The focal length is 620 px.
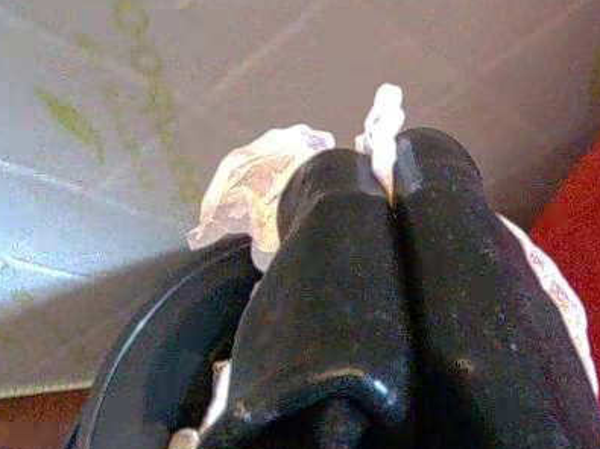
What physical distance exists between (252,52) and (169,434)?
1.095 feet

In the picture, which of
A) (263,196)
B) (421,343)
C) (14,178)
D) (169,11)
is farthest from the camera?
(14,178)

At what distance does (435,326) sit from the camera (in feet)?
0.193

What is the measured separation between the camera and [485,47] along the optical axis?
0.326 meters

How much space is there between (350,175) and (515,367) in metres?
0.034

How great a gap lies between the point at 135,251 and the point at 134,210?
60 millimetres

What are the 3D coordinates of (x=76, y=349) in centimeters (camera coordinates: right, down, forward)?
(-22.5, 12.6, 67.2)

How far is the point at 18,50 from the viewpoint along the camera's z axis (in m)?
0.300

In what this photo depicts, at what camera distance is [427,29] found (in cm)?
31.1

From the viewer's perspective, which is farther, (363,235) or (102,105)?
(102,105)

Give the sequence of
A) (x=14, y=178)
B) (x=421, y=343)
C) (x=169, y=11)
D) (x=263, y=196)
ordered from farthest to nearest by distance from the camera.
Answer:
(x=14, y=178) > (x=169, y=11) > (x=263, y=196) > (x=421, y=343)

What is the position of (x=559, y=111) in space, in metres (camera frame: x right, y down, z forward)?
(0.170, -0.074, 0.384)

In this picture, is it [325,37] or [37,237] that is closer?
[325,37]

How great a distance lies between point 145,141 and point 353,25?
14.7 centimetres

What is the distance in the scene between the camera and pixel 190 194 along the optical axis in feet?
1.414

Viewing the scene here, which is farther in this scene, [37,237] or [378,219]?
[37,237]

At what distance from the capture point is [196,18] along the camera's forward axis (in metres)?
0.292

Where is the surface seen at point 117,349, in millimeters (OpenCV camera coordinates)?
(-121, 84, 442)

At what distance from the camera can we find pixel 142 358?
466 millimetres

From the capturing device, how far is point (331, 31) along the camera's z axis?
0.307 meters

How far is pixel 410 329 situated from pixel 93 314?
0.570m

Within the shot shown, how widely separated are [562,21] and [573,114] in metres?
0.093

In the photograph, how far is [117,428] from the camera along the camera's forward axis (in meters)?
0.446
